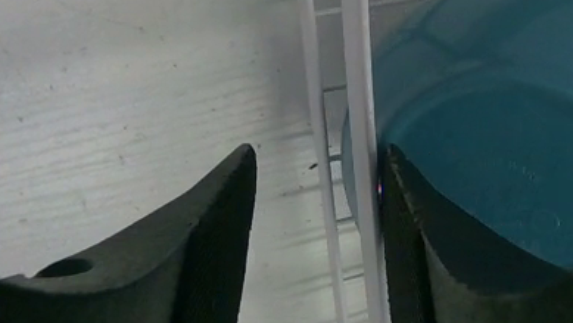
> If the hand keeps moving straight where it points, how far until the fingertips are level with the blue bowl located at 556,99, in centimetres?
around 1.7 cm
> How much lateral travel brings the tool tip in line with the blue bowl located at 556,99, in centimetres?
6.4 cm right
